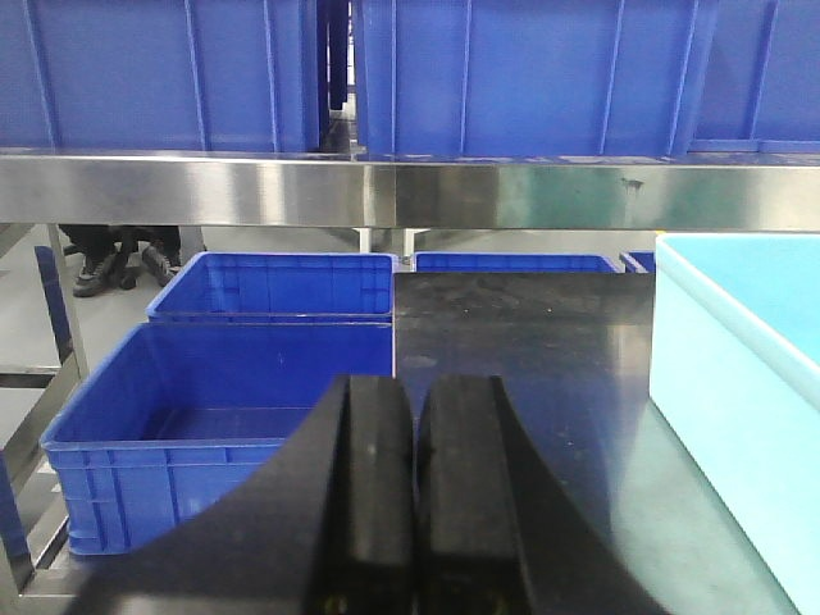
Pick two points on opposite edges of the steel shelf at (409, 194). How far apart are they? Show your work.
Physical size: about 5.6 cm
Opposite edges: (409, 227), (410, 164)
Apparent size = sqrt((410 - 409)^2 + (227 - 164)^2) = 63 px
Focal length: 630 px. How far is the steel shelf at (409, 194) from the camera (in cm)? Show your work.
Distance from the camera = focal length * physical size / apparent size = 630 * 5.6 / 63 = 56.0 cm
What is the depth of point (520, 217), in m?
0.57
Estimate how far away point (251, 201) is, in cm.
55.7
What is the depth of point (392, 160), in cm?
56.2
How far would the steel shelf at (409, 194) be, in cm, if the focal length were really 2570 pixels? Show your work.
Distance from the camera = focal length * physical size / apparent size = 2570 * 5.6 / 63 = 228.4 cm
